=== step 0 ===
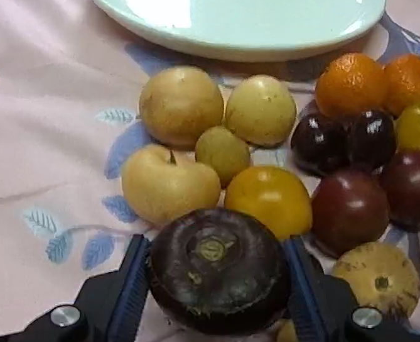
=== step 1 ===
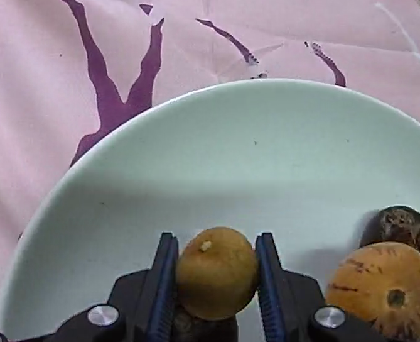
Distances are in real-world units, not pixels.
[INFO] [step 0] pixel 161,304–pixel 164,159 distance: 3 inches
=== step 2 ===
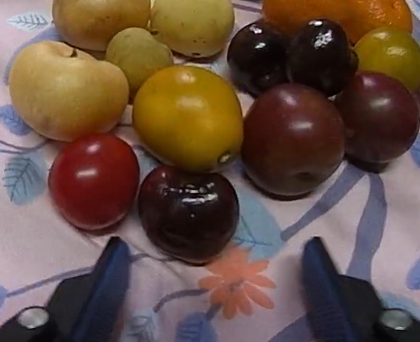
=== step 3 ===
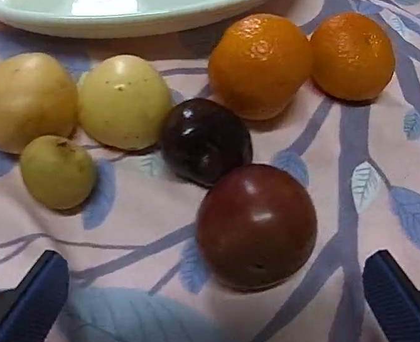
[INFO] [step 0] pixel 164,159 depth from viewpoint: 7 inches
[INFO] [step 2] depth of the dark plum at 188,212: 5 inches
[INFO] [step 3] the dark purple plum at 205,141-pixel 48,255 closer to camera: pixel 48,255
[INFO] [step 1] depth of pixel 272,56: 9 inches
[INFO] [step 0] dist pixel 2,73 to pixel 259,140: 7 inches
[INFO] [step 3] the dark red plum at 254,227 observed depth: 4 inches
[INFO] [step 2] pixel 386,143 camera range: 6 inches
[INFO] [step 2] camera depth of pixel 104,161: 5 inches
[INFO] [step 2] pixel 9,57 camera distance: 6 inches
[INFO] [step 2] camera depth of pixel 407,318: 3 inches
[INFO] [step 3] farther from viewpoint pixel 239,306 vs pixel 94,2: pixel 94,2
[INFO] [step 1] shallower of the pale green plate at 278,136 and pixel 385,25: the pale green plate at 278,136
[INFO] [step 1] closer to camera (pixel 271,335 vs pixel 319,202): pixel 271,335
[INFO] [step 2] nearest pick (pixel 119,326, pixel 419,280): pixel 119,326
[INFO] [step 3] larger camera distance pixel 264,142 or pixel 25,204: pixel 264,142
